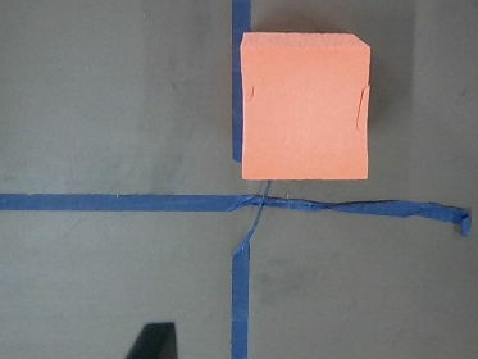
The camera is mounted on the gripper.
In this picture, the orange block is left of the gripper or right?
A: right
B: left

B

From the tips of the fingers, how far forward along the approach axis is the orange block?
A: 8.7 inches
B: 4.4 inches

B

